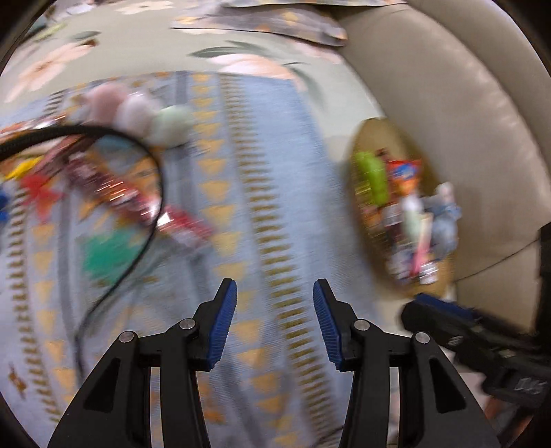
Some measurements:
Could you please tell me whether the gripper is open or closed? It is open.
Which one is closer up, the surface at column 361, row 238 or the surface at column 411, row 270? surface at column 411, row 270
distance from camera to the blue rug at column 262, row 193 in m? 0.212
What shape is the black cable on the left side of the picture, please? It is a long, thin curve that arches over and bends downwards.
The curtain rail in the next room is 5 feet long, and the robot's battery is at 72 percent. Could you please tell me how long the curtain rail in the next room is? 5 feet.
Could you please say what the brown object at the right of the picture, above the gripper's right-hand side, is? A container filled with colourful items.
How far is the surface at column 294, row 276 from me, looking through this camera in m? 0.199
